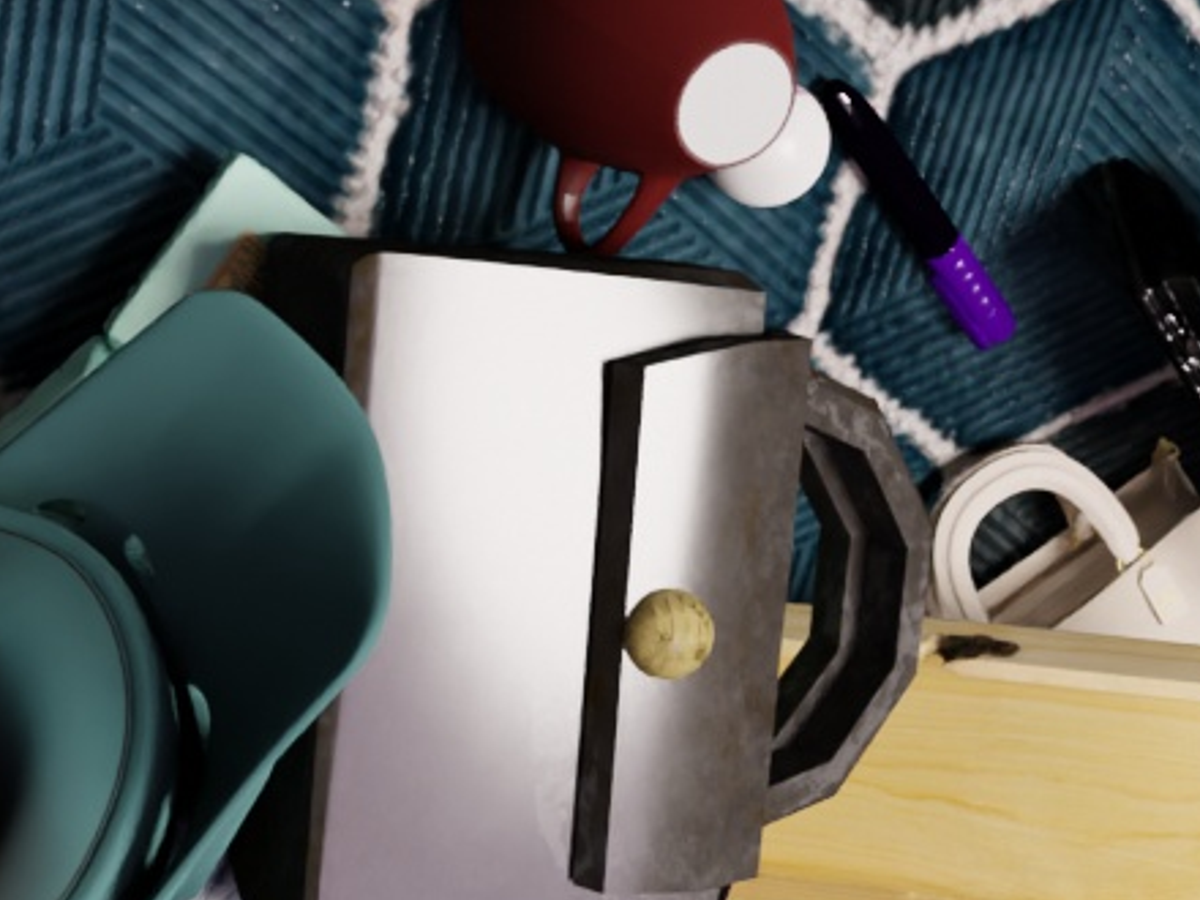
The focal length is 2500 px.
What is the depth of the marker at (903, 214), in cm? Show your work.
Edges: (827, 81), (1002, 345)
Physical size parallel to the image plane ≈ 10.6 cm
Size in the image = √((1002 − 827)² + (345 − 81)²) = 317 px
Distance from the camera = focal length × physical size ÷ size in the image = 2500 × 10.6 ÷ 317 = 83.6 cm
